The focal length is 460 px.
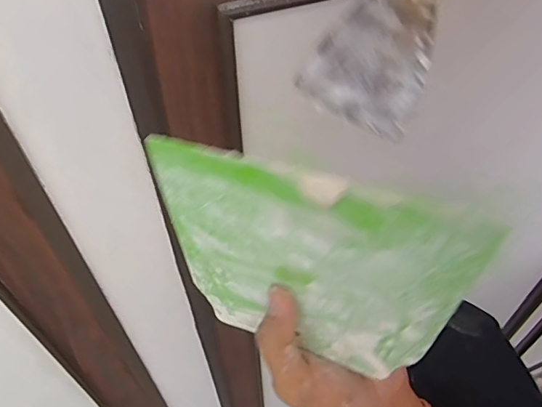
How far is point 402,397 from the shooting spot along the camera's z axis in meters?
0.293

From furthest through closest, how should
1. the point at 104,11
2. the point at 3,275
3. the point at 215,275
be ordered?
the point at 3,275 > the point at 104,11 > the point at 215,275

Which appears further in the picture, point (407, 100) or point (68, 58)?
point (68, 58)

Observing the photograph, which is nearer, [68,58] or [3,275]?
[68,58]

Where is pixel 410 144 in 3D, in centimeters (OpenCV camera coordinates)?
(34.7, -14.6, 114.6)

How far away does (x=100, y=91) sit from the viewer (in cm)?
39.1

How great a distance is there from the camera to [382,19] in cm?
24.6

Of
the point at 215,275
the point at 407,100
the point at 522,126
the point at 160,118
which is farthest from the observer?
the point at 522,126

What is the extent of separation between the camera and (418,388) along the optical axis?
1.232 ft

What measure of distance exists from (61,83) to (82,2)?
7.1cm

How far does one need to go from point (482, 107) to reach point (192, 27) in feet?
2.802

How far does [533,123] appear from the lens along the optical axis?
95.5 cm

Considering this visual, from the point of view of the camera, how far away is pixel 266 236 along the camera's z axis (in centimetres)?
24.2

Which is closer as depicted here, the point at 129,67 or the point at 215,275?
the point at 215,275

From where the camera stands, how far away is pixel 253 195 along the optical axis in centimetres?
22.9

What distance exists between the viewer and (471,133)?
1050 millimetres

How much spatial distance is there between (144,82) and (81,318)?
362mm

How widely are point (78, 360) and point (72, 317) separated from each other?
0.383 feet

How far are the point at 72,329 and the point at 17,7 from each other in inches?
17.23

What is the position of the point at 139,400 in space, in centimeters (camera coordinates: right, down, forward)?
(-24.6, 36.6, 86.2)

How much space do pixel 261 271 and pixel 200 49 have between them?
23.7 centimetres

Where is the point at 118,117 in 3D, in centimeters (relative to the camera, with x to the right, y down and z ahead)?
(-13.7, -7.7, 41.3)

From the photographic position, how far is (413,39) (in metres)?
0.245
